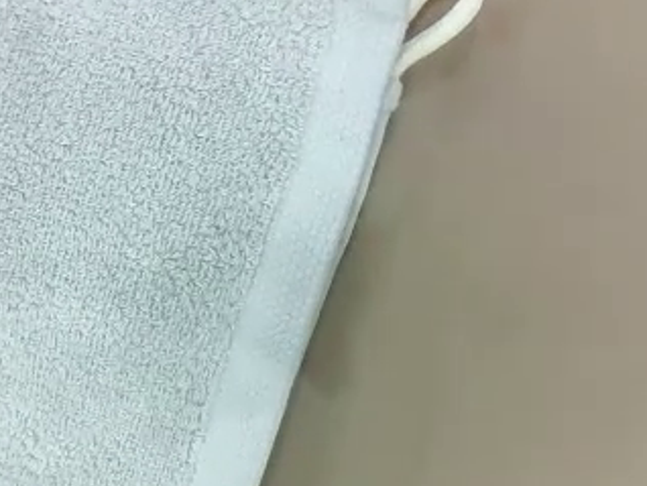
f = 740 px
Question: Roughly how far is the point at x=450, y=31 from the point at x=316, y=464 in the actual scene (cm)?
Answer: Somewhere around 11.8 cm.

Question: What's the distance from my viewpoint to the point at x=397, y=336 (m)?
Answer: 0.189 m, roughly.

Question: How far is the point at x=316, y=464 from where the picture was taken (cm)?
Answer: Roughly 19.4 cm from the viewpoint.

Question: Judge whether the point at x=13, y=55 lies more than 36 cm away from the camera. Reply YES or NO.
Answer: NO

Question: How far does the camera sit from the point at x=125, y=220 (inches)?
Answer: Roughly 7.2 in from the viewpoint.

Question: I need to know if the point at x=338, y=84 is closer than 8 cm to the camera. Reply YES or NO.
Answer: NO

